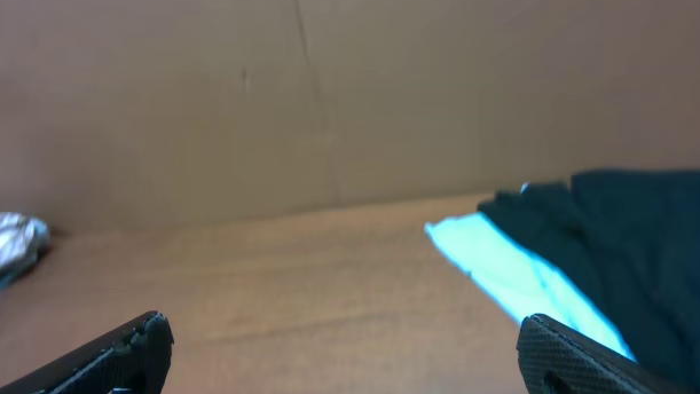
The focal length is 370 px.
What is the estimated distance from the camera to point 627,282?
37.2cm

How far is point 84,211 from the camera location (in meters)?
0.704

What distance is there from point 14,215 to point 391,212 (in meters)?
0.674

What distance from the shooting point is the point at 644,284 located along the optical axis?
36.6 centimetres

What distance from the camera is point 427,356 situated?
361 mm

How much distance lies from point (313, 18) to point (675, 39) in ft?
1.599

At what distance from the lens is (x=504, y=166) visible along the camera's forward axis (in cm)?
60.9

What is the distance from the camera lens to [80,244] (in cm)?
70.2

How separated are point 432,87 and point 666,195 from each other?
33.7 cm

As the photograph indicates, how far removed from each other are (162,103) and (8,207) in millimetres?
431

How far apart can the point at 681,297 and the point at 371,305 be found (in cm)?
29.4

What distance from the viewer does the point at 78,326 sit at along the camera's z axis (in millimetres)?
485

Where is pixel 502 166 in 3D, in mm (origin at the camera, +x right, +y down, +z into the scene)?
(248, -49, 609)

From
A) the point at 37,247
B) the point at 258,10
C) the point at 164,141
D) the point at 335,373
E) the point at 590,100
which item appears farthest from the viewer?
the point at 37,247

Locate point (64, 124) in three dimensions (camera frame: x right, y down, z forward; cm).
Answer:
(-47.7, -12.2, 60.7)

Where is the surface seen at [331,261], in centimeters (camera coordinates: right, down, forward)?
(-2.6, 9.1, 52.6)

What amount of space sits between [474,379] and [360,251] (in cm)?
24.0

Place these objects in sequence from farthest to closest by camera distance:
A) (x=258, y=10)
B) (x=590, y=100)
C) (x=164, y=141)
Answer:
(x=164, y=141) → (x=590, y=100) → (x=258, y=10)

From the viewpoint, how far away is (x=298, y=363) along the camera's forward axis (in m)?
0.378

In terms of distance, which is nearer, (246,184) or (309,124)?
(309,124)

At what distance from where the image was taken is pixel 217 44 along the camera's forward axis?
530 millimetres

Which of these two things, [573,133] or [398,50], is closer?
[398,50]

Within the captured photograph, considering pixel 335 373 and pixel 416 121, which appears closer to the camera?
pixel 335 373
